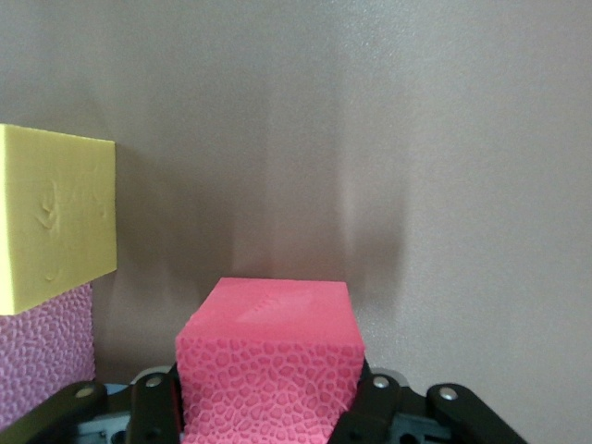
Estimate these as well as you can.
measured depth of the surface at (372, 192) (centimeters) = 16.2
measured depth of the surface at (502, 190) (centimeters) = 15.8
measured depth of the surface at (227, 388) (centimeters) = 11.5
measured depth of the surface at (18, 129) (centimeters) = 11.3
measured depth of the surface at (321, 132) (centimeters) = 16.0
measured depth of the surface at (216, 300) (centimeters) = 13.9
